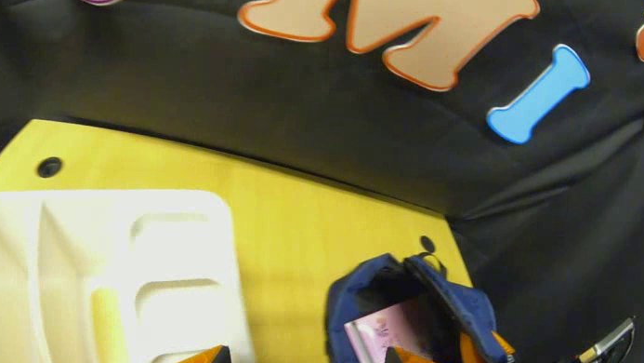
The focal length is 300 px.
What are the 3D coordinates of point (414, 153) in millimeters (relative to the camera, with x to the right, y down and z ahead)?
(175, -66, 551)

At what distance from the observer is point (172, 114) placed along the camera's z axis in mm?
449

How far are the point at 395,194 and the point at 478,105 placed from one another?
0.33 metres

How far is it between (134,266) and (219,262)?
0.259 feet

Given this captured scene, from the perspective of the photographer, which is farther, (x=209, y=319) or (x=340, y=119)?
(x=340, y=119)

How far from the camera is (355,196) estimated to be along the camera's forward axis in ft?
2.30

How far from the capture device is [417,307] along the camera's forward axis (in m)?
0.42

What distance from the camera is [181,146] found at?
0.55 metres

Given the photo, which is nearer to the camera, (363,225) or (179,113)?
(179,113)

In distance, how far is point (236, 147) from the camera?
539 millimetres

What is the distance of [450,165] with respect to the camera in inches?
23.12

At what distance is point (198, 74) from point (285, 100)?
140 millimetres

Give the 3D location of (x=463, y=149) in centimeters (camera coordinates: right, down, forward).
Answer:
(27.7, -8.2, 54.2)

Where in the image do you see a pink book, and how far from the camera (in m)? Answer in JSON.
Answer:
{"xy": [382, 333], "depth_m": 0.375}

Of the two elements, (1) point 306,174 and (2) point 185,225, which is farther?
(1) point 306,174

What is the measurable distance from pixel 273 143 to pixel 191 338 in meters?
0.40

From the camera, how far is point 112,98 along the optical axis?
0.40 m

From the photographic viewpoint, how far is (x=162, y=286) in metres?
0.21
